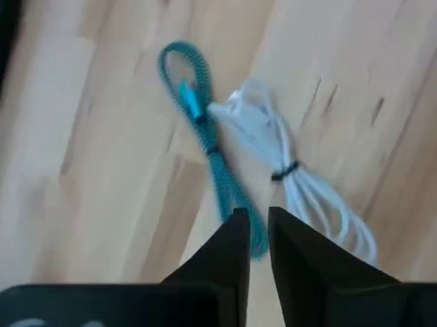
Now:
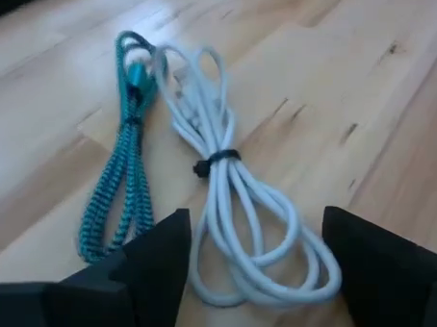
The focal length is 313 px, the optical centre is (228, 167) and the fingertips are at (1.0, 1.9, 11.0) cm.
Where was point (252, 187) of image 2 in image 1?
[315, 188]
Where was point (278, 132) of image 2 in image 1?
[321, 118]
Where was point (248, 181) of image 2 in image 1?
[311, 184]
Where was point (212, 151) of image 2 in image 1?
[279, 168]
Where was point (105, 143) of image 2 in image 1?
[197, 160]
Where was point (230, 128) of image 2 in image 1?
[285, 141]
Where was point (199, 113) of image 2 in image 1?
[258, 140]
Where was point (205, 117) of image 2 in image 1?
[264, 144]
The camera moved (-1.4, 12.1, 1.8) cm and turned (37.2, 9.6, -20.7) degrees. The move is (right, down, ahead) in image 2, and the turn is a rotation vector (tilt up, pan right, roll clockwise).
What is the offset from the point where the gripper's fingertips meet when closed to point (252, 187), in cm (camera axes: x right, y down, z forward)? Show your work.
Match in image 1: (315, 188)
Lens distortion: small
Without the rotation = (315, 188) rotated by (-37.2, -9.6, 20.7) degrees = (218, 463)
Parallax in y = 463 - 187 = 276 px
Pixels from centre = 463 - 167 = 296 px
Depth = (focal length · move down - pixels from centre · move ahead) / parallax = (313 · 12.1 - 296 · 1.8) / 276 = (3787.3 - 532.8) / 276 = 3254.5 / 276 = 11.8 cm
Right of the camera = (x - centre x) · depth / focal length = (252 - 228) · 11.8 / 313 = 0.9 cm
Down from the camera = (y - centre y) · depth / focal length = (187 - 167) · 11.8 / 313 = 0.8 cm
From the fingertips = (right, down, depth) - fingertips = (0.9, 0.8, 11.8) - (1.0, 1.9, 11.0) = (-0.1, -1.1, 0.8) cm
Between the fingers? maybe
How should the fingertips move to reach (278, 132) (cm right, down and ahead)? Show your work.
Match in image 1: (321, 118)
Lens distortion: small
Without the rotation = (321, 118) rotated by (-37.2, -9.6, 20.7) degrees = (247, 362)
Parallax in y = 362 - 132 = 230 px
Pixels from centre = 362 - 167 = 195 px
Depth = (focal length · move down - pixels from centre · move ahead) / parallax = (313 · 12.1 - 195 · 1.8) / 230 = (3787.3 - 351) / 230 = 3436.3 / 230 = 14.9 cm
Right of the camera = (x - centre x) · depth / focal length = (278 - 228) · 14.9 / 313 = 2.4 cm
Down from the camera = (y - centre y) · depth / focal length = (132 - 167) · 14.9 / 313 = -1.7 cm
From the fingertips = (right, down, depth) - fingertips = (2.4, -1.7, 14.9) - (1.0, 1.9, 11.0) = (1.4, -3.6, 3.9) cm
Between the fingers? no
